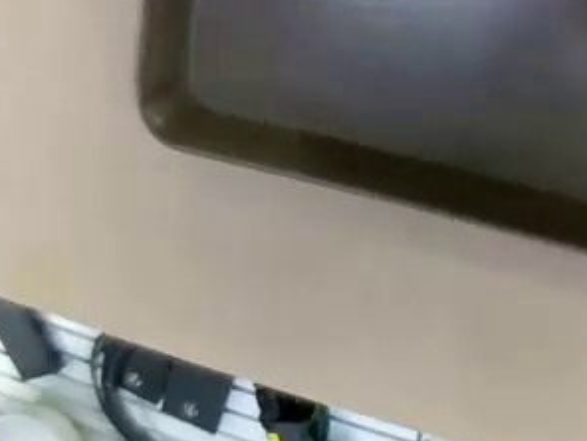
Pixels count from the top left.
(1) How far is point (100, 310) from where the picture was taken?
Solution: 48.2 cm
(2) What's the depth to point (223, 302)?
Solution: 44.8 cm
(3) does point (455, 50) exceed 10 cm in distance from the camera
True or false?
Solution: true
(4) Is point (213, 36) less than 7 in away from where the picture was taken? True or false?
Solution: false
